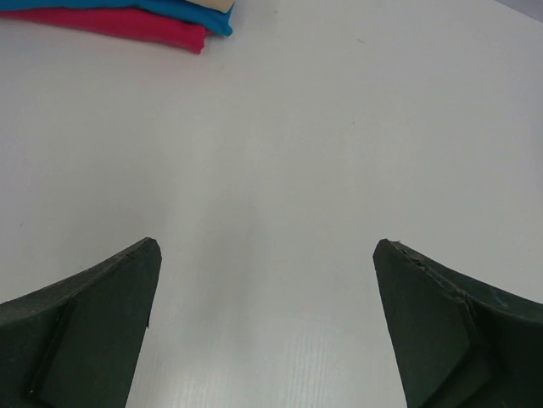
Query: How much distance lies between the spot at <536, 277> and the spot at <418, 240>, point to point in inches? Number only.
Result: 6.5
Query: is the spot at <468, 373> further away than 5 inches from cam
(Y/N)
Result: N
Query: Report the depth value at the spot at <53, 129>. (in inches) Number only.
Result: 11.6
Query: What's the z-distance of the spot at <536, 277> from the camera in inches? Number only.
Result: 16.1
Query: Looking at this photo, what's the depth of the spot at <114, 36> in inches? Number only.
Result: 13.0
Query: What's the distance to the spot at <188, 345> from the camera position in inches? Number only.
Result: 11.0
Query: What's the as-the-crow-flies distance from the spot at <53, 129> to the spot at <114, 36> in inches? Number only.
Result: 4.1
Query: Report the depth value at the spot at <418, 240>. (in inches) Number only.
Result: 14.7
